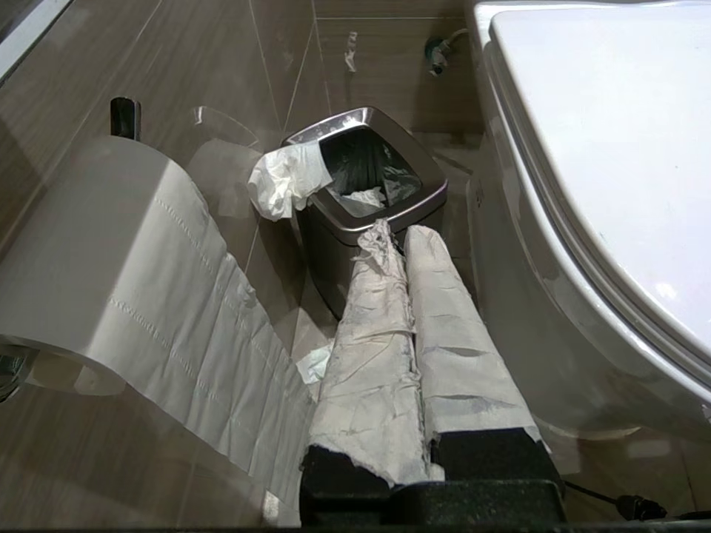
Out of the steel waste bin near (366,185) and point (229,365), the one further from the camera is the steel waste bin near (366,185).
Out of point (207,474) and point (47,55), the one further from the camera is point (207,474).
Out of point (266,376) and point (89,265), the one further from the camera is point (266,376).
Out of point (686,250) and point (531,36), the one further from the camera is point (531,36).
